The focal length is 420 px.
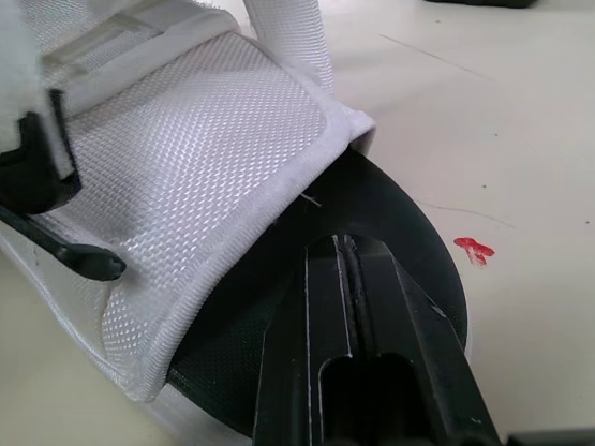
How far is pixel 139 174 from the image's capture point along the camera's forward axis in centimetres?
10.1

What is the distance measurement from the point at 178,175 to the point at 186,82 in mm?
37

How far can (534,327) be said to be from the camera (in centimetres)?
12.4

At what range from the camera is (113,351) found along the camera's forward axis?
0.281 feet

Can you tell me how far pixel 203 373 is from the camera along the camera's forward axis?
3.27 inches

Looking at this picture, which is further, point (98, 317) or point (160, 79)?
point (160, 79)

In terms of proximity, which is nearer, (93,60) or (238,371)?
(238,371)

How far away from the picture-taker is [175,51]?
0.433ft

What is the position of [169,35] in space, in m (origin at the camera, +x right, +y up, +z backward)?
(-0.041, 0.060, -0.134)

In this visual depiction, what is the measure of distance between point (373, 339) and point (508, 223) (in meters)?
0.12

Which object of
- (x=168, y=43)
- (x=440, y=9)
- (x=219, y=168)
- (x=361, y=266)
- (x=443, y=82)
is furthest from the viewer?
(x=440, y=9)

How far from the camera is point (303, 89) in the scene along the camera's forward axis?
121 mm

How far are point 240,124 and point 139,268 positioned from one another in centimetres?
4.8

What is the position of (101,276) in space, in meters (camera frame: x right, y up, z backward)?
(-0.036, -0.010, -0.077)

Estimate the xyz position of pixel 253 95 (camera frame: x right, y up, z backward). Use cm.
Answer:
(-1.3, 3.7, -12.4)

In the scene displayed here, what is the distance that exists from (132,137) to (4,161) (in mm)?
38

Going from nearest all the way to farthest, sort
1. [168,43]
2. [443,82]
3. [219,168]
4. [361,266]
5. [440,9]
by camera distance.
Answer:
1. [361,266]
2. [219,168]
3. [168,43]
4. [443,82]
5. [440,9]

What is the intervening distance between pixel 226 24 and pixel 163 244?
9.4cm

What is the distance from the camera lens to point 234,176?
0.323ft

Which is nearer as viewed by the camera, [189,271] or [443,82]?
[189,271]

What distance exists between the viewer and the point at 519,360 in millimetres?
115

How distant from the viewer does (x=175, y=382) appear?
83 millimetres
